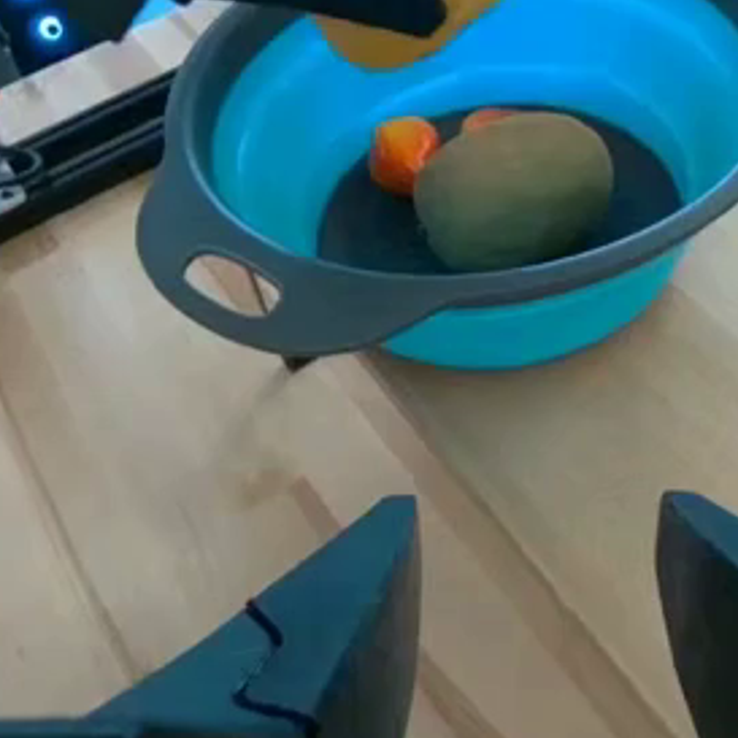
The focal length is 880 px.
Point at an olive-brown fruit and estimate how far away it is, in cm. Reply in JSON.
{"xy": [512, 195], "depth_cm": 28.8}
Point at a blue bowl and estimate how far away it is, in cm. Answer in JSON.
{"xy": [644, 36], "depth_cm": 33.1}
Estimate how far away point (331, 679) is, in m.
0.06
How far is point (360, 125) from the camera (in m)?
0.35
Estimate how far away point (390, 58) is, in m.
0.29
